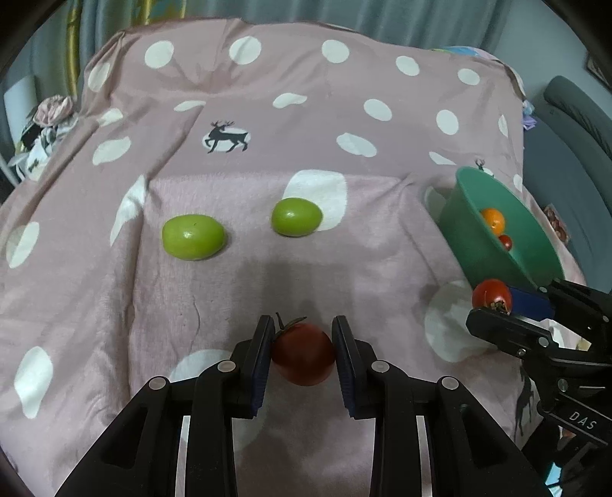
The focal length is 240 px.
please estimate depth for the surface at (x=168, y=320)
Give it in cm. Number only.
14.4

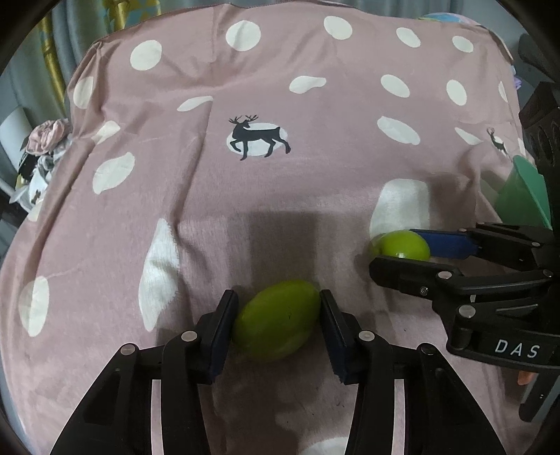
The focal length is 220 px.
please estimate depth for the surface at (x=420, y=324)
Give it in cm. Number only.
11.5

